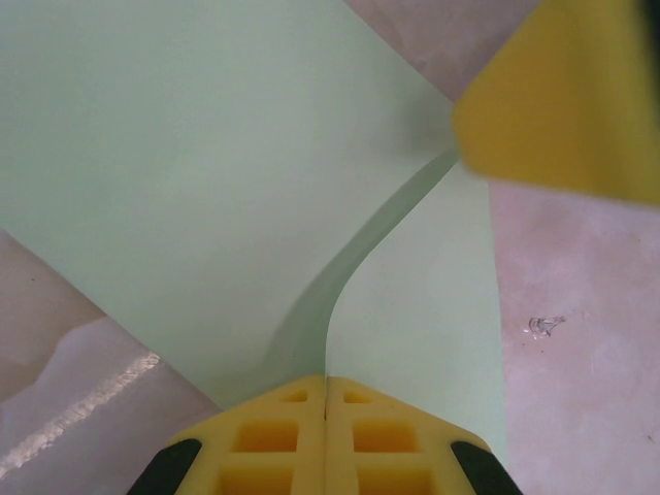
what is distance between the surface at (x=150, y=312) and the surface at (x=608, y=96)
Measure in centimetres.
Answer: 8.8 centimetres
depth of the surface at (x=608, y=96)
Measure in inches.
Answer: 1.8 inches
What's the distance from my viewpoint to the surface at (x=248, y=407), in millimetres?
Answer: 76 millimetres
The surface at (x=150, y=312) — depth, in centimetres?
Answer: 8.9 centimetres
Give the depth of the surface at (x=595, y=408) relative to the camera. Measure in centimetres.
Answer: 11.4 centimetres
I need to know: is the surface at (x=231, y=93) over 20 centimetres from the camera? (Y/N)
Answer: N
